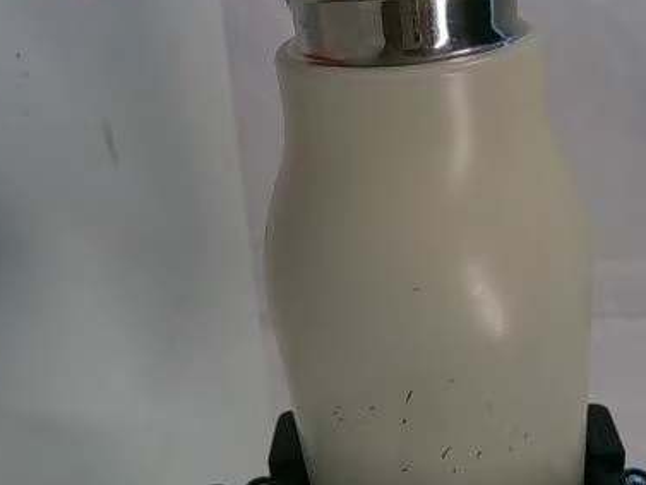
farther one between the spot at pixel 309,484 and the spot at pixel 119,194: The spot at pixel 119,194
measured distance the spot at pixel 340,204 to the spot at pixel 309,484: 7.4 centimetres
the spot at pixel 352,323 depth estimate: 12.2 centimetres
